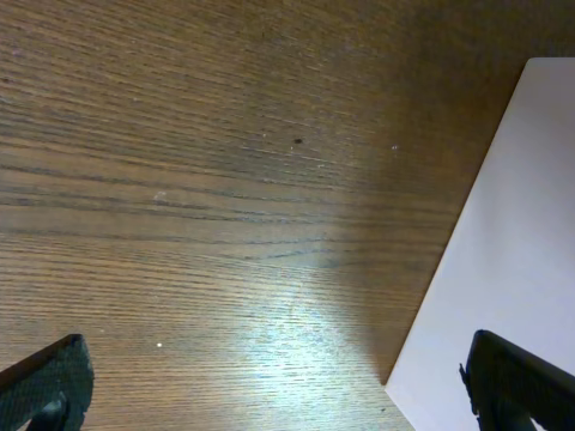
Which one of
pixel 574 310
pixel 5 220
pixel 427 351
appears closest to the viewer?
pixel 5 220

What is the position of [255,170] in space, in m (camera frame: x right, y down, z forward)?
(-0.012, -0.017, 0.151)

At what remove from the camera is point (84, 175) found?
129 millimetres

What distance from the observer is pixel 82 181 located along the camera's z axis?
0.130 m

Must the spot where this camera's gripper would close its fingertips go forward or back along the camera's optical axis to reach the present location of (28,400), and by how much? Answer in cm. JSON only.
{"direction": "back", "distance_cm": 2.4}

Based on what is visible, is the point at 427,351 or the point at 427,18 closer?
the point at 427,18

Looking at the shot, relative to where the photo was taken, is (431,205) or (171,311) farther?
(431,205)

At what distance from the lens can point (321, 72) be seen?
0.147 metres

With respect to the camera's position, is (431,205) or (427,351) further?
(427,351)

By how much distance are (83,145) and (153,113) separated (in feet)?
0.083

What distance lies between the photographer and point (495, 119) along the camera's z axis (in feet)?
0.611

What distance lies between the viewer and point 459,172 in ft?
0.624

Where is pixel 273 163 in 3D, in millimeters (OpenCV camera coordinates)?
(-5, -20, 153)

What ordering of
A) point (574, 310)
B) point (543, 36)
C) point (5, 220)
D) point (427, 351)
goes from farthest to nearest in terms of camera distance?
1. point (427, 351)
2. point (543, 36)
3. point (574, 310)
4. point (5, 220)

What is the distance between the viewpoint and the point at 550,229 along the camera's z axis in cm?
16.2

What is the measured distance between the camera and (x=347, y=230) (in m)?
0.178

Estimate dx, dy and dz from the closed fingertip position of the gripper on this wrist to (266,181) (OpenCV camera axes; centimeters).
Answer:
(-0.6, -4.7, 5.9)

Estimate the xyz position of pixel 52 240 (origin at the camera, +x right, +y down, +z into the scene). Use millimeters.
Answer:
(-82, 9, 133)

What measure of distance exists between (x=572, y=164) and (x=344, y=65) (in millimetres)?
101

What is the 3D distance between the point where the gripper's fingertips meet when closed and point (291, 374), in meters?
0.112

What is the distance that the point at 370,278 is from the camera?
0.193 m

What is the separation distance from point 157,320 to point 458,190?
153 mm

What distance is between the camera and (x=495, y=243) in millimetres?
183

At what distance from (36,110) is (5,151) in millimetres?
16

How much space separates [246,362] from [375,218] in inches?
3.58

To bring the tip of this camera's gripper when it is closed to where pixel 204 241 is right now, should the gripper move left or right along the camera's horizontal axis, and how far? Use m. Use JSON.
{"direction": "left", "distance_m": 0.031}

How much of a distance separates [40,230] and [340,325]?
13.9cm
